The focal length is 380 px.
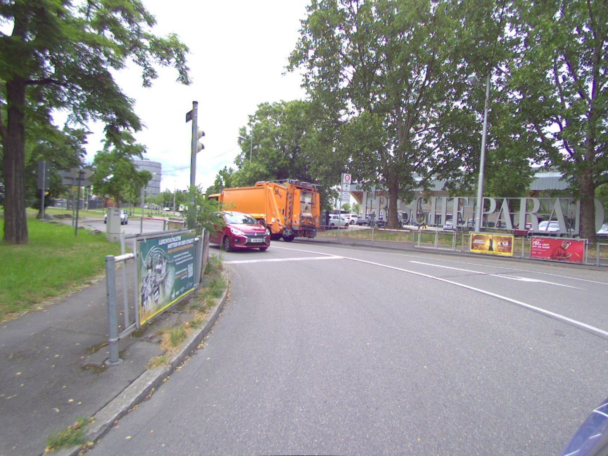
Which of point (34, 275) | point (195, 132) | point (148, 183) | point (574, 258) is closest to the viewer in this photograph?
point (34, 275)

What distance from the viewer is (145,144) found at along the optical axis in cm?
6019

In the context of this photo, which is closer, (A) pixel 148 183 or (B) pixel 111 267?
(B) pixel 111 267

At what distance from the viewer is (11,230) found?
9974mm

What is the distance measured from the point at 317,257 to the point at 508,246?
31.7ft

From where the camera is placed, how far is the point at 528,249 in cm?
1842

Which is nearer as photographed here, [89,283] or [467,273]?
[89,283]

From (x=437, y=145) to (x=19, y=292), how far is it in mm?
25394

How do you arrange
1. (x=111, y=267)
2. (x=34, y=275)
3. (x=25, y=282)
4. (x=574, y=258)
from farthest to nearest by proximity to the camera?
(x=574, y=258) > (x=34, y=275) > (x=25, y=282) > (x=111, y=267)

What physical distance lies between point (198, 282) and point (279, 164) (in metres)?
30.2

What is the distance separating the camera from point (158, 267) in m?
4.45

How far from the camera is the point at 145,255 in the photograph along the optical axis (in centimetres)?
409

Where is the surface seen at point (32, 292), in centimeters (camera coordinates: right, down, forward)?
(-382, 88, 531)

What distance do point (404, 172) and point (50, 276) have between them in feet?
87.0

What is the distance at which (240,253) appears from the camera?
1298 cm

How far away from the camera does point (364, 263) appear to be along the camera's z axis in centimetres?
1115

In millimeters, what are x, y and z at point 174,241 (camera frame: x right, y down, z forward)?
(-1686, 161, 4889)

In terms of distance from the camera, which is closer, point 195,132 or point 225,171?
point 195,132

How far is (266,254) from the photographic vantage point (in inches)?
505

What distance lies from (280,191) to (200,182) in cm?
1458

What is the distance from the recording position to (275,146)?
119 ft

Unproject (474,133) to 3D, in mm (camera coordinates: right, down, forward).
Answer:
(10998, -5873, 24325)

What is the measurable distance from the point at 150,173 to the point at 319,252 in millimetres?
53408
